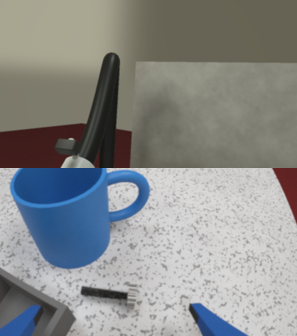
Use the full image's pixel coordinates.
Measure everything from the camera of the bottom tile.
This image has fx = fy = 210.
Q: In terms of distance to the camera, which is greater: the bolt @ 112,294 or the mug @ 76,219? Reply in plain English.
A: In terms of distance to the camera, between the bolt @ 112,294 and the mug @ 76,219 the larger belongs to the bolt.
Q: How much distance separates the camera from the spot at 28,187? Reply in plain English.
A: The camera sees the spot at 28,187 at a depth of 14.9 centimeters.
Q: What is the distance between the camera and the spot at 72,182? Reply in plain English.
A: In camera coordinates, the spot at 72,182 has a depth of 17.9 centimeters.
Q: is the spot at 54,221 more distant from the lens than the spot at 245,316
Return a boolean.
A: False
Q: Work out how far the spot at 162,278 is from the camera's viewpoint. Reply in plain English.
A: The distance between the lens and the spot at 162,278 is 18.1 centimeters.
Q: Report the depth value at the spot at 285,269. Reply in plain English.
A: In this image, the depth of the spot at 285,269 is roughly 20.1 centimeters.
Q: Between the mug @ 76,219 and the spot at 28,187, what's the distance? Reply in plain English.
A: Measured in 3D, the distance from the mug @ 76,219 to the spot at 28,187 is 6.4 centimeters.
Q: For this image, determine the depth of the spot at 21,178. Reply in plain English.
A: Along the camera's viewing axis, the spot at 21,178 is 13.5 centimeters out.
